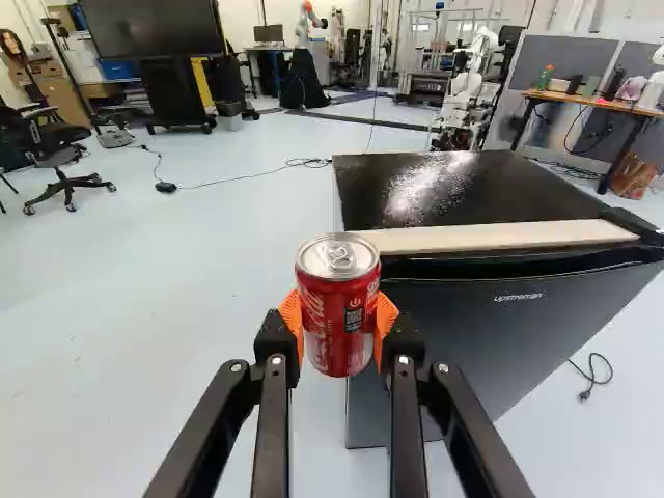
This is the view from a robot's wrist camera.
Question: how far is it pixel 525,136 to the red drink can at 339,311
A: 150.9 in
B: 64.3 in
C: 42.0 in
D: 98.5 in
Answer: A: 150.9 in

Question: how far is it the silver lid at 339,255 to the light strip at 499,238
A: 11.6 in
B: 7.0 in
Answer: A: 11.6 in

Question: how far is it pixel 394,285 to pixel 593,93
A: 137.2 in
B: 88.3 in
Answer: A: 137.2 in

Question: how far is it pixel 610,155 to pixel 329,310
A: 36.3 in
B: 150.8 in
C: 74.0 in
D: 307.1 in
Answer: B: 150.8 in

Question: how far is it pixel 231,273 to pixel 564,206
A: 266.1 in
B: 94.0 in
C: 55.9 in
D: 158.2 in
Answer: C: 55.9 in

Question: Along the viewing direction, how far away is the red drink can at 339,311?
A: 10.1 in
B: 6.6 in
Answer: B: 6.6 in

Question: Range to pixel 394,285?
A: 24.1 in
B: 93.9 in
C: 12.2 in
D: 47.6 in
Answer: C: 12.2 in

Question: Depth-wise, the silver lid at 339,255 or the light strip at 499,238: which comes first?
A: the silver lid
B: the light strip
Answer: A: the silver lid

